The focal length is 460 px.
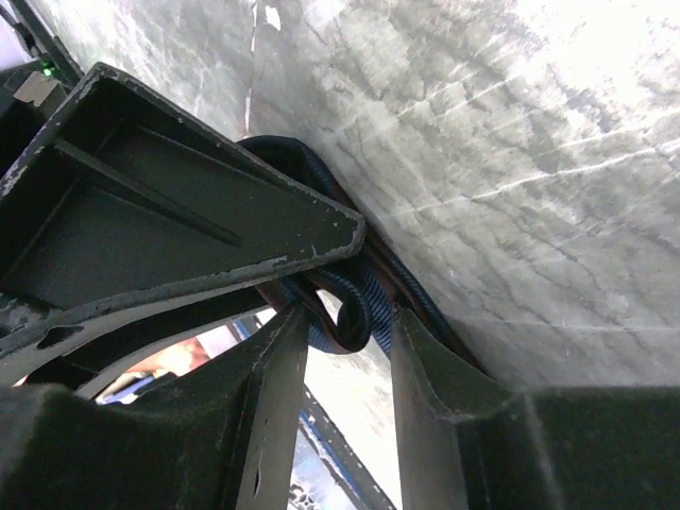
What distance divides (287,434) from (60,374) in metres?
0.087

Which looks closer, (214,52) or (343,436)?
(214,52)

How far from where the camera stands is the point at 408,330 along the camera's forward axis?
111mm

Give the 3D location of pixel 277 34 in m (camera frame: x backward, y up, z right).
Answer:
(-0.133, 0.063, -0.018)

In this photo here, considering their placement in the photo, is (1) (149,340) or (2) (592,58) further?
(1) (149,340)

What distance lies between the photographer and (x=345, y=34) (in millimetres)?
109

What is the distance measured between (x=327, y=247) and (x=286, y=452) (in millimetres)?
54

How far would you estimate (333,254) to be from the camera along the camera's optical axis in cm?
13.1

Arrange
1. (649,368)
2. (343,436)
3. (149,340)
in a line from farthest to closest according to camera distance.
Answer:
(343,436) → (149,340) → (649,368)

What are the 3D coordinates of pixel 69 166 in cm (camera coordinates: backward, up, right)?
(-11.9, 2.2, -6.8)

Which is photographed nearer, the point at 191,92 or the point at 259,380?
the point at 259,380

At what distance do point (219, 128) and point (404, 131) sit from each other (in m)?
0.125

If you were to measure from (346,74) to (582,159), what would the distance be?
0.210 ft

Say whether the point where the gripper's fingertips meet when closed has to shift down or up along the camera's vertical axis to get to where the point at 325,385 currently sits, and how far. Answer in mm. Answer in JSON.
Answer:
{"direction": "down", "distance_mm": 66}

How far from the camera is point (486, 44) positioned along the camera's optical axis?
0.264 feet

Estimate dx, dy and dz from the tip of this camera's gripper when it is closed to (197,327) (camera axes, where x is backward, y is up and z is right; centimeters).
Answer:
(-1.0, -0.7, -5.1)

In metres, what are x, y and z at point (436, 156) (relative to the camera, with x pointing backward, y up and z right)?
(-0.106, 0.023, 0.022)

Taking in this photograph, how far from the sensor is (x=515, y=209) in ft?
0.311

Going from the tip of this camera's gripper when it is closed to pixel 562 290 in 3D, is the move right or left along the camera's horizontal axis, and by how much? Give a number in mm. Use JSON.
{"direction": "right", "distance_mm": 45}

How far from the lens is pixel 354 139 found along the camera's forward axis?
5.08 inches

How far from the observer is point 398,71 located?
0.102 meters

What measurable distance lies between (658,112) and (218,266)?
0.334 ft

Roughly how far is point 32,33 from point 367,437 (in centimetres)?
46.5

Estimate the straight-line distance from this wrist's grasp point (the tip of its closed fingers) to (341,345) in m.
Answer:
0.016

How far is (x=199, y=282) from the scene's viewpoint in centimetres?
12.2

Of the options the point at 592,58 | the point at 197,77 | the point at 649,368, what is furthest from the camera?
the point at 197,77

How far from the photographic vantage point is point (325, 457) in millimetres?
408
